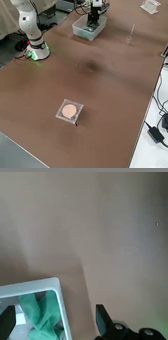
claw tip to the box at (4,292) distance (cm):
21
